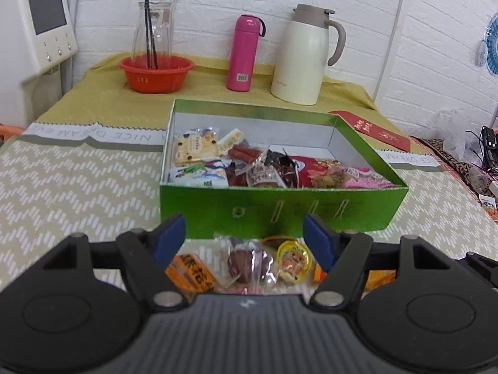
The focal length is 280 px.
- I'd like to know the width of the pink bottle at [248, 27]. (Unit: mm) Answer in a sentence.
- The real-world width of the pink bottle at [248, 27] is close to 62 mm.
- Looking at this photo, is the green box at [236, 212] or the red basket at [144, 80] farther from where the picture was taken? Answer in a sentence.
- Depth comparison of the green box at [236, 212] and the red basket at [144, 80]: the farther is the red basket.
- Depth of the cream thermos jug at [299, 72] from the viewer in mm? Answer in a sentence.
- The estimated depth of the cream thermos jug at [299, 72] from the camera is 665 mm.
